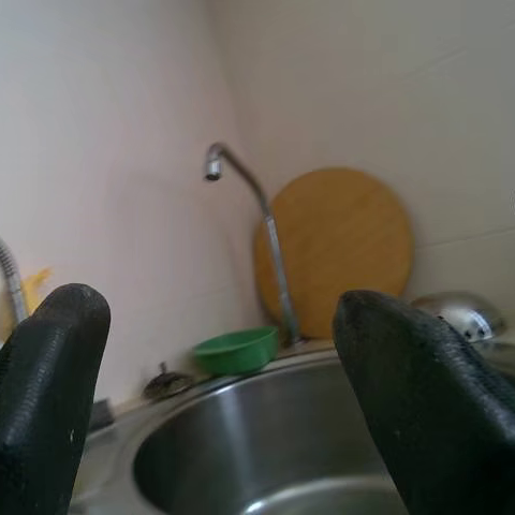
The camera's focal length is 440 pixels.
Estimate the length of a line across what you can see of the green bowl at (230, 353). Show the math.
True size ≈ 12.7 cm
Endpoints: (197, 360), (277, 345)
Size in pixels = √((277 − 197)² + (360 − 345)²) = 81 px
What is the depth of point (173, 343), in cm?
70.1
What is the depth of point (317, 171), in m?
0.807
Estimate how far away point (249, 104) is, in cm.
89.5
